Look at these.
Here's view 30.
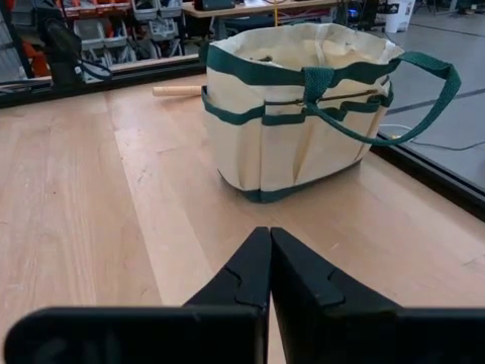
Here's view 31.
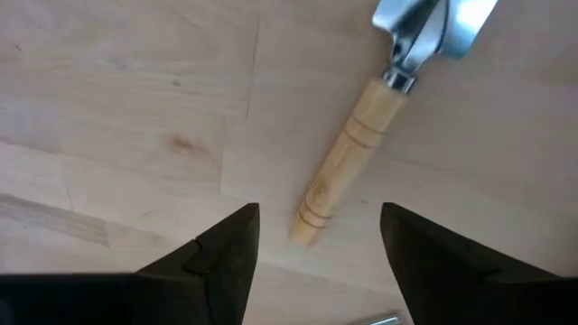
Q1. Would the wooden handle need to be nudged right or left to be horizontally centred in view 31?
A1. left

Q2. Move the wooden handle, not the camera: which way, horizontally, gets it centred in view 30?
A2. right

